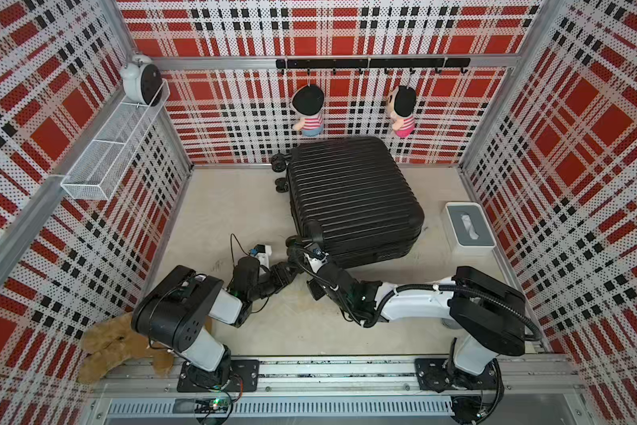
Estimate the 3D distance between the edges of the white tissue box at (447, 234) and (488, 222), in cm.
16.0
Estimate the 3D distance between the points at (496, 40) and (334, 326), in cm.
97.3
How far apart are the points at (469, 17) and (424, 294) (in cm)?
78.9
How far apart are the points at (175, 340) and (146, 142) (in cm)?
77.8
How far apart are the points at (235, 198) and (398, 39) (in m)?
0.776
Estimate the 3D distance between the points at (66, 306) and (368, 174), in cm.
83.2
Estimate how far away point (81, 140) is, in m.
0.700
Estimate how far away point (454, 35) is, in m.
0.872
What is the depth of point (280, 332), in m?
0.825
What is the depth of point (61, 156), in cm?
65.8
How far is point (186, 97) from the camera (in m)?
1.033
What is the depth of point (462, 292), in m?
0.496
